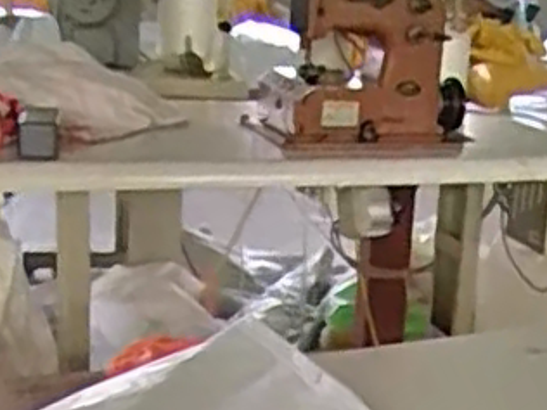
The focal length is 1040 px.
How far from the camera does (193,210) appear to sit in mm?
2705

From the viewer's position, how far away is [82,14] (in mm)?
1997

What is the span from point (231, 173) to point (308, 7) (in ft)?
0.850

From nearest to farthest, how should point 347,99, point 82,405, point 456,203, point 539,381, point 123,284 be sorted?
point 82,405 → point 539,381 → point 347,99 → point 456,203 → point 123,284

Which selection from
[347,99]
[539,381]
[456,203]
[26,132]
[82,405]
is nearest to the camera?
[82,405]

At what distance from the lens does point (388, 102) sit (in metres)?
1.563

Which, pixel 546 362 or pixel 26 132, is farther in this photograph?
pixel 26 132

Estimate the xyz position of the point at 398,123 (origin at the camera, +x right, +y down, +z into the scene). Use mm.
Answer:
(195, -126, 1596)

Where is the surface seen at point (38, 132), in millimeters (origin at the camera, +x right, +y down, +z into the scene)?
(-302, -94, 1379)

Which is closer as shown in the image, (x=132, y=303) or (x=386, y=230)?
(x=386, y=230)

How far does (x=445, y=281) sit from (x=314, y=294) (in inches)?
29.38

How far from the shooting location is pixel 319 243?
257.6 centimetres

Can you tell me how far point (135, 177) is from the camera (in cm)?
140.4

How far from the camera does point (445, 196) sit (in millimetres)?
1709

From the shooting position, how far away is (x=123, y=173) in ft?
4.499

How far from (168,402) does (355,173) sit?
929mm

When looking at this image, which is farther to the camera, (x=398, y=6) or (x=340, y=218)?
(x=340, y=218)

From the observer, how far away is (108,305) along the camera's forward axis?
6.689 ft

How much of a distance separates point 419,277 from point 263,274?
0.715 metres

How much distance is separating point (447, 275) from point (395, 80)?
1.660 ft

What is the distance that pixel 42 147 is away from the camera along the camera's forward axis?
140.1 cm

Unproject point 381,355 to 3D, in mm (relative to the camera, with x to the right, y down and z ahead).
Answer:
(86, 120, 820)

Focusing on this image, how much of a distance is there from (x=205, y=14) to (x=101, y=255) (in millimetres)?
714
